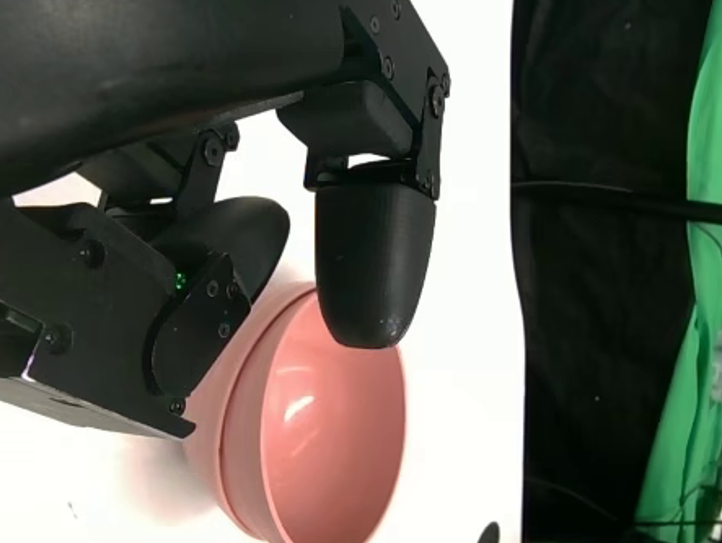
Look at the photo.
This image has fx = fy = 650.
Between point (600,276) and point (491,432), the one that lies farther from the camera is point (600,276).
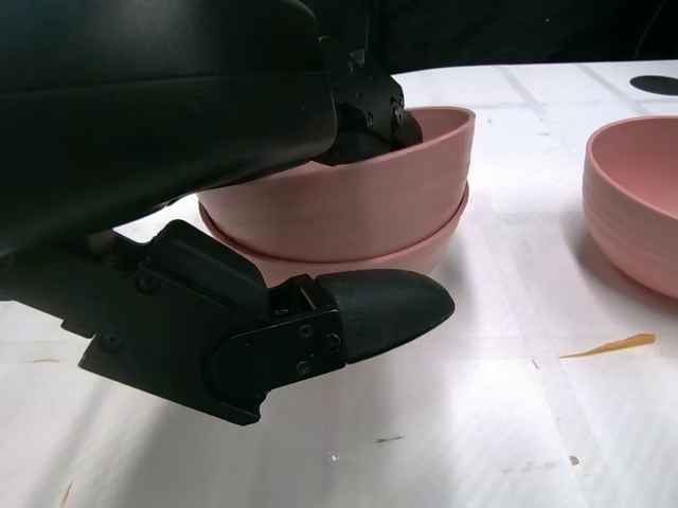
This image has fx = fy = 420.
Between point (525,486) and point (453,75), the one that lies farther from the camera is point (453,75).
